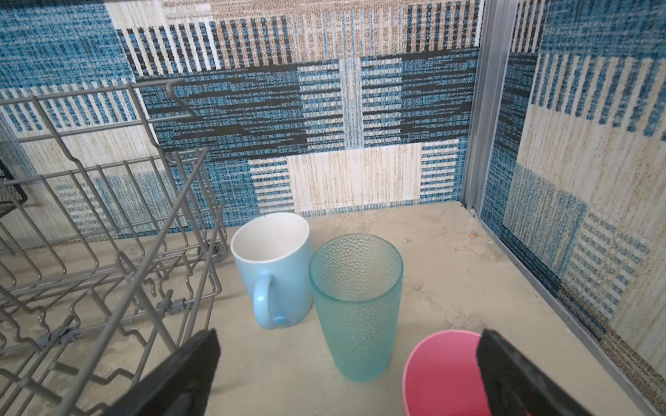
**farther from camera: the light-blue mug located at (272, 265) than the pink cup located at (440, 373)?
(A) Yes (B) No**
(A) Yes

**Which one is closer up, the point at (222, 194) or the point at (499, 150)?
(A) the point at (499, 150) (B) the point at (222, 194)**
(A) the point at (499, 150)

**Quick one: how much further out is the point at (359, 32) than the point at (325, 404)?
(A) 0.08 metres (B) 0.04 metres (C) 0.16 metres**
(C) 0.16 metres

**What's the distance from my viewpoint to the point at (398, 143)?
(A) 0.83 metres (B) 0.49 metres**
(B) 0.49 metres

**Is the point at (474, 309) or the point at (529, 123) the nearer one?
(A) the point at (529, 123) (B) the point at (474, 309)**
(B) the point at (474, 309)

**How far does the light-blue mug located at (272, 265) sit from the pink cup located at (440, 373)?
(A) 0.16 metres (B) 0.33 metres (C) 0.66 metres (D) 0.08 metres**
(A) 0.16 metres

**distance the point at (398, 143) and the point at (359, 32)
(A) 0.09 metres (B) 0.19 metres (C) 0.04 metres**
(B) 0.19 metres

